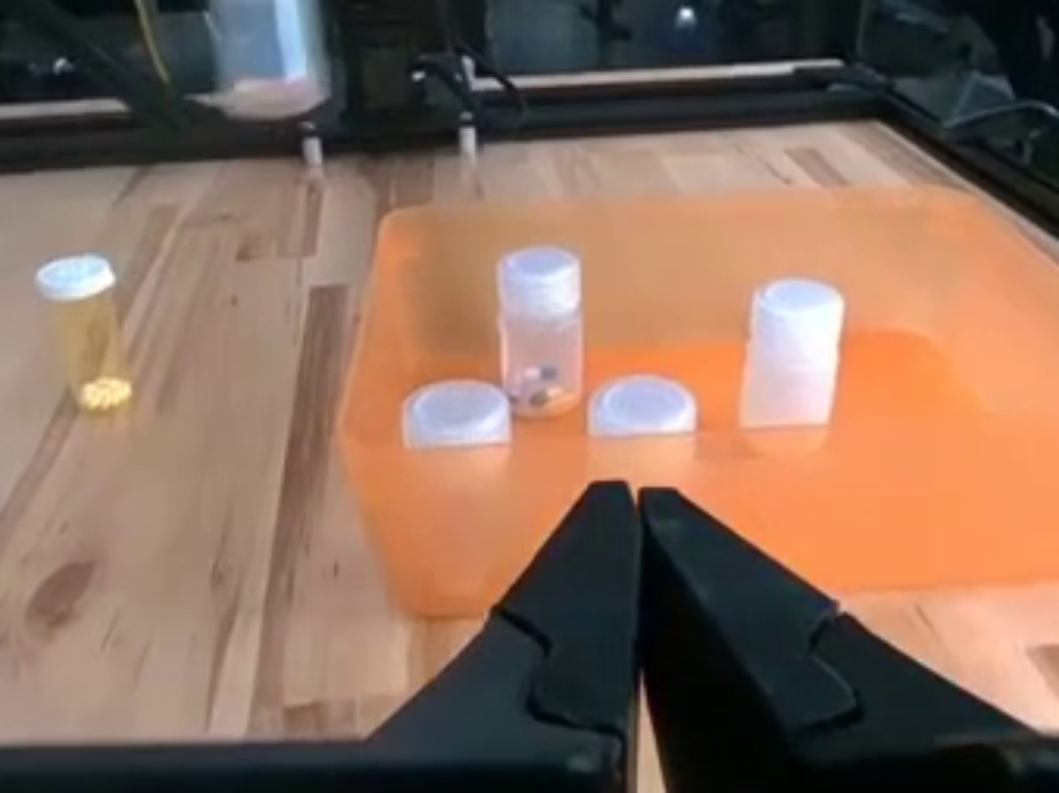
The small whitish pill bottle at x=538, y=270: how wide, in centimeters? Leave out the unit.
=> 3.1
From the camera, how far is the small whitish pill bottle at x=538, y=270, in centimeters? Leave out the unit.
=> 37.4
